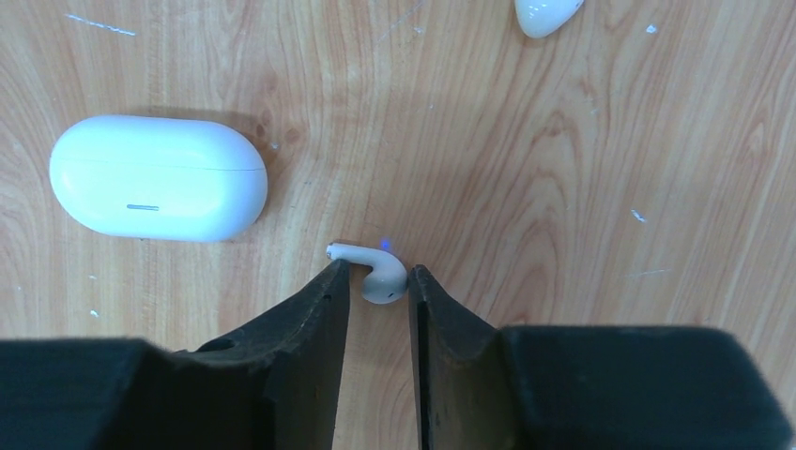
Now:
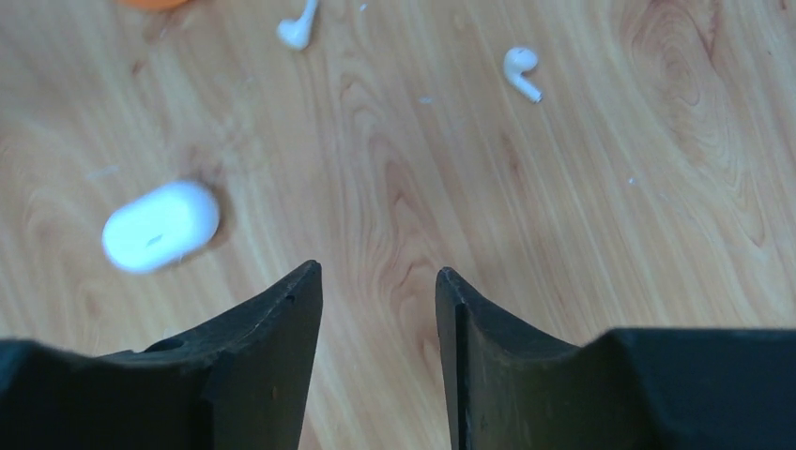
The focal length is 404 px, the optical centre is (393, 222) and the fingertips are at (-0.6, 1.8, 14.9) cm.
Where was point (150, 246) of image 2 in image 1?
[130, 211]
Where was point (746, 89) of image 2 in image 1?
out of view
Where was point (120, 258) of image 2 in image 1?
[66, 203]
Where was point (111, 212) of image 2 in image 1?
[86, 112]
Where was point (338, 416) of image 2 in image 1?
out of view
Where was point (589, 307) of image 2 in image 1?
out of view
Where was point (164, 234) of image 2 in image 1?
[162, 208]
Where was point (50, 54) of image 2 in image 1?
out of view
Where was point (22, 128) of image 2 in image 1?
out of view
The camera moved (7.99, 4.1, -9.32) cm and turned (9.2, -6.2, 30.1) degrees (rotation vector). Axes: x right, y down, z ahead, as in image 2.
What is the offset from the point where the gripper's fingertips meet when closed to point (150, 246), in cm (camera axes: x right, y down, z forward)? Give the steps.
Same point in image 1: (130, 211)
Lens distortion: small
Corrected for the turn = (130, 211) rotated by (-9.2, 6.2, -30.1) degrees = (224, 392)
Parallax in y = 392 − 246 = 146 px
Pixels from centre = 392 − 222 = 170 px
Depth = (focal length × move down − pixels from centre × move ahead) ÷ parallax = (404 × 4.1 − 170 × (-9.32)) ÷ 146 = (1656.4 − (-1584.4)) ÷ 146 = 3240.8 ÷ 146 = 22.2 cm
Right of the camera = (x − centre x) × depth ÷ focal length = (150 − 393) × 22.2 ÷ 404 = -13.4 cm
Down from the camera = (y − centre y) × depth ÷ focal length = (246 − 222) × 22.2 ÷ 404 = 1.3 cm
From the fingertips = (right, down, depth) − fingertips = (-13.4, 1.3, 22.2) − (-0.6, 1.8, 14.9) = (-12.8, -0.5, 7.3) cm
Is that point where the fingertips would close? no
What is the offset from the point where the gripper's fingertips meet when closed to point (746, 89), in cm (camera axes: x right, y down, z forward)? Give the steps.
Same point in image 1: out of view, so can't triangulate
Estimated depth ≈ 22.2 cm
Right of the camera ≈ 19.6 cm
Down from the camera ≈ -7.4 cm
From the fingertips = (right, down, depth) − fingertips = (19.6, -7.4, 22.2) − (-0.6, 1.8, 14.9) = (20.2, -9.2, 7.3) cm
Is that point where the fingertips would close? no
